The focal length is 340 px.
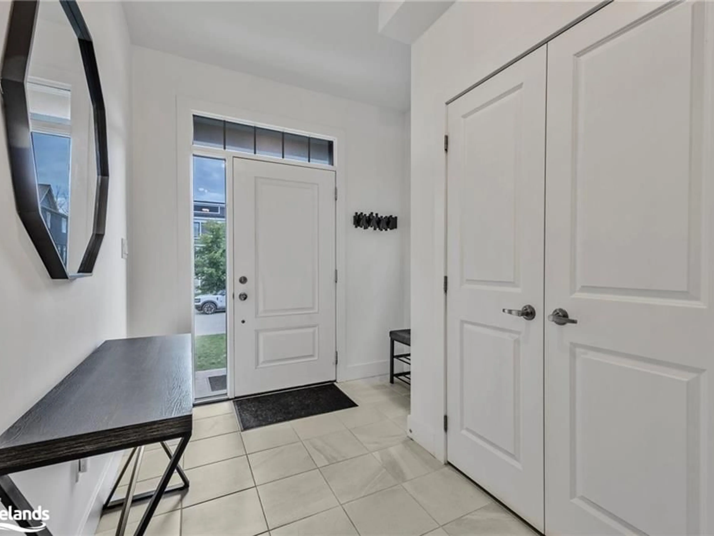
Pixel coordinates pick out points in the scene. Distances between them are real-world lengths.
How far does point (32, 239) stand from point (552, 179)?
175 centimetres

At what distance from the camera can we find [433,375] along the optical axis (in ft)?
6.87

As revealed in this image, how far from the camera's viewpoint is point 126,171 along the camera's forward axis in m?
2.47

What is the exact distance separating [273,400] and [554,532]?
2211 millimetres

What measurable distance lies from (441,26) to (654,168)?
4.97ft

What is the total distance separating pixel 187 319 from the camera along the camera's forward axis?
112 inches

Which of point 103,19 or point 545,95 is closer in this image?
point 545,95

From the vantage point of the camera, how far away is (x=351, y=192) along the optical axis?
3446mm

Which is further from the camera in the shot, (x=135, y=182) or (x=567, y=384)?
(x=135, y=182)

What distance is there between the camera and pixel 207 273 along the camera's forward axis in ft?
9.89

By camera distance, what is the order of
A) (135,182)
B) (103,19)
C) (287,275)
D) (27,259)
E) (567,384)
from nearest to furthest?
1. (27,259)
2. (567,384)
3. (103,19)
4. (135,182)
5. (287,275)

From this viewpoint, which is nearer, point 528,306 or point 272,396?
point 528,306

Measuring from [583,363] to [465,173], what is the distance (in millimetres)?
1088

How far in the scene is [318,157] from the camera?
11.1 feet

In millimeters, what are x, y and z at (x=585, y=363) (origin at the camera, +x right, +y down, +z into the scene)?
(892, 370, 1284)

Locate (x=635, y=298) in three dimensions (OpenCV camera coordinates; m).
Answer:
(0.97, 0.11, 1.13)

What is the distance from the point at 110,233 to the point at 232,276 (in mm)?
1153

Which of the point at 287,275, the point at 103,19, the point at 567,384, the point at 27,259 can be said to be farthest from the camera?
the point at 287,275

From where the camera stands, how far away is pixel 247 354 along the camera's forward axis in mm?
3064

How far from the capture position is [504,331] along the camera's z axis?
163 centimetres

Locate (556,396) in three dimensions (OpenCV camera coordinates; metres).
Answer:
(0.84, 0.54, 1.38)

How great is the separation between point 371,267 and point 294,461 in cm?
198

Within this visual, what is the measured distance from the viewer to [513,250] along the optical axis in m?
1.58
